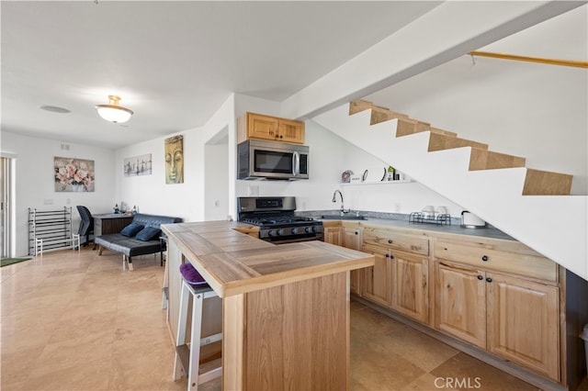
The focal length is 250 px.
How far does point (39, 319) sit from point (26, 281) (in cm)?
165

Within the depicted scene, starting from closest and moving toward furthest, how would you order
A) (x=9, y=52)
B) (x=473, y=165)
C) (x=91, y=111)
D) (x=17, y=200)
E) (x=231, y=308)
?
(x=231, y=308)
(x=473, y=165)
(x=9, y=52)
(x=91, y=111)
(x=17, y=200)

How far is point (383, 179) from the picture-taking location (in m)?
3.15

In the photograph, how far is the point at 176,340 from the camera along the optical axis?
1.77m

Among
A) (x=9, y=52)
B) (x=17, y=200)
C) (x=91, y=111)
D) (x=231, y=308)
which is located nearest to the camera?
(x=231, y=308)

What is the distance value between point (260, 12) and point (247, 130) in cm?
128

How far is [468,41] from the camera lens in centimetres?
156

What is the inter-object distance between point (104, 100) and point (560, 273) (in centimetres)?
474

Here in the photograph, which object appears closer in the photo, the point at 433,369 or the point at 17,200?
the point at 433,369

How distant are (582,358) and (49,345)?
389 cm

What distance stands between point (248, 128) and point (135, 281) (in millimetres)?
2738

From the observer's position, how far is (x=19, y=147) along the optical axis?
502cm

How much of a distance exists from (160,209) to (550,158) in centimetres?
598

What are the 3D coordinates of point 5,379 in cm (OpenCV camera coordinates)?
(-192, 122, 169)

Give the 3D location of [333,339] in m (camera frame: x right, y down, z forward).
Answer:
(0.19, 0.71, 1.26)

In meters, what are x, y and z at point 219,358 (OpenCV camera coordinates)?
(-0.54, 1.17, 1.82)

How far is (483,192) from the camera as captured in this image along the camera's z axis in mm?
1643

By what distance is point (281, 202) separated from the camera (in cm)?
337

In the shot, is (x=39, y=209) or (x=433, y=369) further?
(x=39, y=209)

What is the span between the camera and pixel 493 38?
1537mm

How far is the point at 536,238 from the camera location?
1.40 meters

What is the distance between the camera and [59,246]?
18.3 feet

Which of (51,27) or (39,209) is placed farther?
(39,209)
